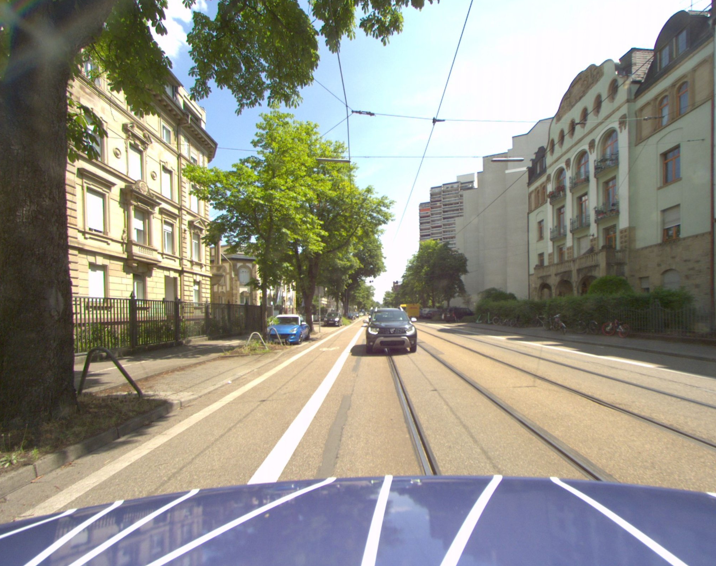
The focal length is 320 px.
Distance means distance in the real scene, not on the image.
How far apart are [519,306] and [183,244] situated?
2606 centimetres

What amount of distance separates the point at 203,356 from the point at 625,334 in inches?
701

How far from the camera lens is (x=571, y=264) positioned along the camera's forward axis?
24.2 m

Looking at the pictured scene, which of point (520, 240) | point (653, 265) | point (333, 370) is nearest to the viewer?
point (333, 370)

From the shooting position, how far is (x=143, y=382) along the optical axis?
797 centimetres

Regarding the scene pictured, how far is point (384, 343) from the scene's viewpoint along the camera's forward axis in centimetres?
1054

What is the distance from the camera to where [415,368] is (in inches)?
343

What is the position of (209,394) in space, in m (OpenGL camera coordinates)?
(-3.16, -2.43, -7.11)

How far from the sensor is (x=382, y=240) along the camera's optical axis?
1888 inches

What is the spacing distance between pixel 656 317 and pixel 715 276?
5187 millimetres

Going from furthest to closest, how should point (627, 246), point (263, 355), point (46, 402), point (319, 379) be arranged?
point (627, 246), point (263, 355), point (319, 379), point (46, 402)

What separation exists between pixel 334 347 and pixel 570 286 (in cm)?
2281

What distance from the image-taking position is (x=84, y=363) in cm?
542

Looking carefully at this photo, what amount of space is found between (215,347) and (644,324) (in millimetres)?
20791

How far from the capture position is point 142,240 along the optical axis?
72.8 ft

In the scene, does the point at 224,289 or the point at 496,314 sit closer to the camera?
the point at 496,314

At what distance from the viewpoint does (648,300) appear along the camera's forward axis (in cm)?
1479

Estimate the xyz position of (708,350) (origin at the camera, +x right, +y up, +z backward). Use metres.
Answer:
(11.95, -2.26, -9.69)

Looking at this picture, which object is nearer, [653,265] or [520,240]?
[653,265]

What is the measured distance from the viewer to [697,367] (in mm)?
7566

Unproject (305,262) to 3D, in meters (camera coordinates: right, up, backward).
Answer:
(-3.63, 1.37, -24.04)

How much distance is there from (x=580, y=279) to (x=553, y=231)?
8.20m
